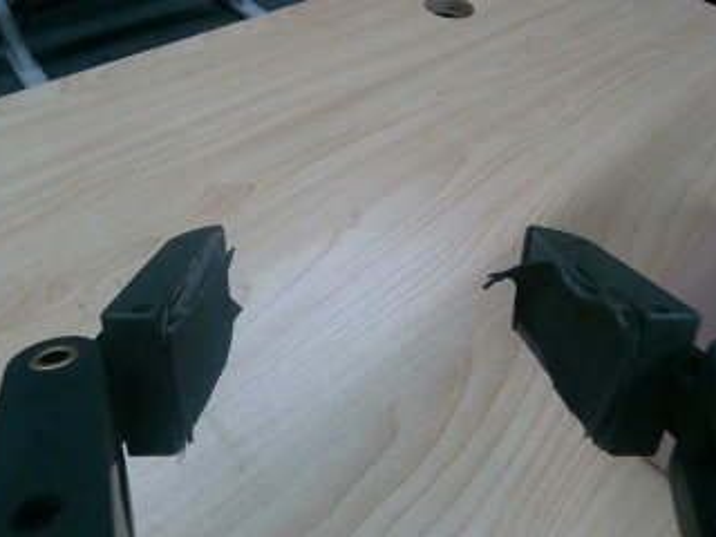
(1) Say the depth of the point at (x=381, y=479).
Solution: 20.5cm.
(2) Depth of the point at (x=591, y=390) from the viewer?
Solution: 8.1cm.
(3) What's the depth of the point at (x=81, y=137) in this frame?
Solution: 31.6cm.
(4) Has the point at (x=388, y=426) got more than 30cm of space between it and the camera?
Solution: No.
(5) Which has more distance from the camera: the point at (x=377, y=128) or the point at (x=164, y=475)?
Solution: The point at (x=377, y=128).
(6) Let me know the depth of the point at (x=34, y=401).
Solution: 5.9cm.
